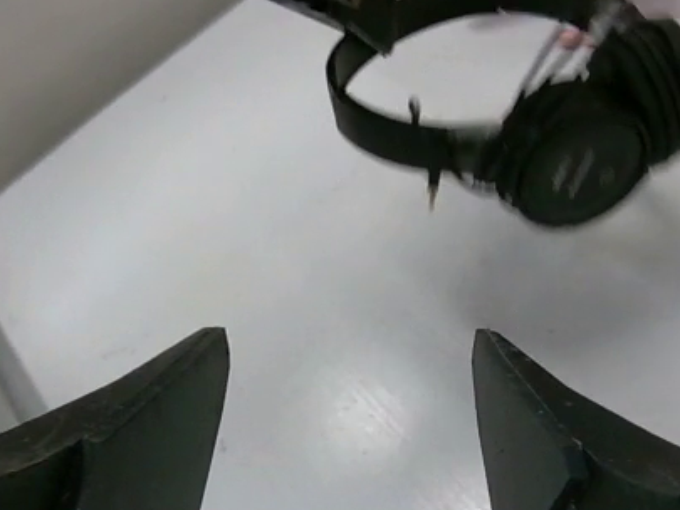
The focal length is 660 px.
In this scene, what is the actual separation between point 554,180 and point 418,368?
175mm

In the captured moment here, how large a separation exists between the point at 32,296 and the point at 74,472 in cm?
54.0

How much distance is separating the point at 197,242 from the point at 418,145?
28.9cm

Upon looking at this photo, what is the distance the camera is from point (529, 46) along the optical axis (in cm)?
54.1

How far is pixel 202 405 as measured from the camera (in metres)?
0.130

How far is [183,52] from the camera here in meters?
0.694

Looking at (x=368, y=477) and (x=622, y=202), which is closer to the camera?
(x=622, y=202)

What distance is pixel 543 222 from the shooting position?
300 millimetres

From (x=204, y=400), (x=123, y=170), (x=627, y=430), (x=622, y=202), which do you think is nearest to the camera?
(x=627, y=430)

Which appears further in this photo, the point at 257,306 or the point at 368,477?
the point at 257,306

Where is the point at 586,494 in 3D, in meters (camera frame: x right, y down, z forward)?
(0.027, 0.026, 0.070)

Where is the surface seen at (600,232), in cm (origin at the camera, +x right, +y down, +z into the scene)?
(17.2, -1.5, 42.7)

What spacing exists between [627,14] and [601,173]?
8.5 centimetres

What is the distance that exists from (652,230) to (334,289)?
0.216 meters

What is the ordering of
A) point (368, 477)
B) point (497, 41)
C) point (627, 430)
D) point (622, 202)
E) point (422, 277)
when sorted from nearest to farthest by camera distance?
1. point (627, 430)
2. point (622, 202)
3. point (368, 477)
4. point (422, 277)
5. point (497, 41)

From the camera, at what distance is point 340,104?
31.4cm

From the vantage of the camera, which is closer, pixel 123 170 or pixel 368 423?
pixel 368 423

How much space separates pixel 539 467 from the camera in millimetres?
89

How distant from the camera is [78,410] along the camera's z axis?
0.097m

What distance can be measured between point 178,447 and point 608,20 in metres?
0.292

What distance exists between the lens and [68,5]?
0.664 metres

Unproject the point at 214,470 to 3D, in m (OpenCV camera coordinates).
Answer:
(-0.080, 0.138, 0.423)

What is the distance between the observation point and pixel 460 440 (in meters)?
0.383
